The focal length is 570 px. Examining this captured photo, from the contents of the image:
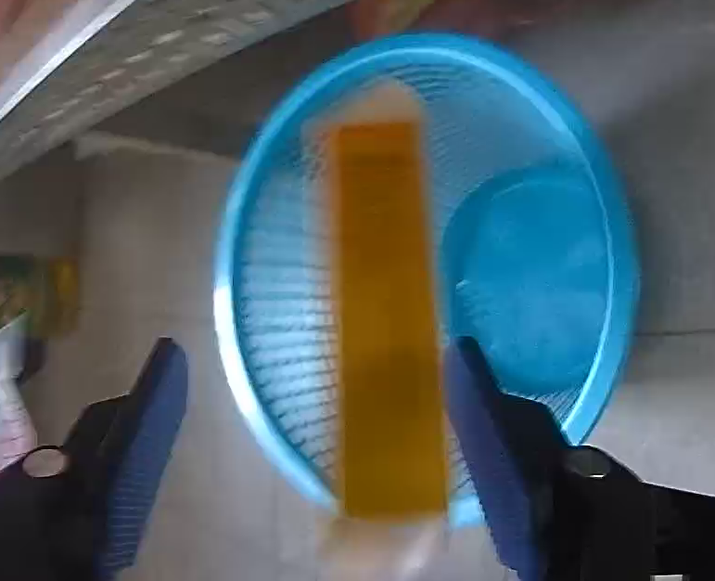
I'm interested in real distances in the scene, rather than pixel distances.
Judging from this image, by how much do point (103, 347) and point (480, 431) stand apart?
3.285ft

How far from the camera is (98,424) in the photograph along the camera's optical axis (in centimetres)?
8.3

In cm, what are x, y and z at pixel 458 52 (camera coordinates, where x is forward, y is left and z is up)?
(26.0, -5.1, 11.5)

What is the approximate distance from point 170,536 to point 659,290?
0.780 metres

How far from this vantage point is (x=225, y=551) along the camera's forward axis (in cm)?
72.7

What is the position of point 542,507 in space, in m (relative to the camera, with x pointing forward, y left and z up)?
(0.071, -0.025, -0.030)

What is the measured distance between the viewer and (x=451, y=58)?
0.266m

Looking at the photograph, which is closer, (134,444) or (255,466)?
(134,444)

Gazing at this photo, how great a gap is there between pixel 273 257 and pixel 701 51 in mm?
363

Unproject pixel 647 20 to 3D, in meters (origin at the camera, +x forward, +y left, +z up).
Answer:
(0.383, -0.241, 0.208)

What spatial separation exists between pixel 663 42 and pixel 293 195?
12.48 inches

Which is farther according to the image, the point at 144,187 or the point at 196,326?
the point at 144,187

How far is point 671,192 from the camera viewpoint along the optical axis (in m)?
0.386

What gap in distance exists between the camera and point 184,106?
1.507 ft

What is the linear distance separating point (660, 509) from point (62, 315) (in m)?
1.100

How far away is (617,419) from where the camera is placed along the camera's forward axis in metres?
0.415

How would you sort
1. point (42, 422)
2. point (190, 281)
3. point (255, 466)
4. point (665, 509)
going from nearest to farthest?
point (665, 509)
point (255, 466)
point (190, 281)
point (42, 422)

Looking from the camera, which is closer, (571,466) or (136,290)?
(571,466)

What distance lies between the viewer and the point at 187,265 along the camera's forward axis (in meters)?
0.788

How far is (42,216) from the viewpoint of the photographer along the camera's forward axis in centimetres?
93.0

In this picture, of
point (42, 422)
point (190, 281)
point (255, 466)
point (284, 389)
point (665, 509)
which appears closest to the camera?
point (665, 509)

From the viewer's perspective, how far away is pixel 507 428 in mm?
87

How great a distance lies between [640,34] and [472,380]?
1.367 feet
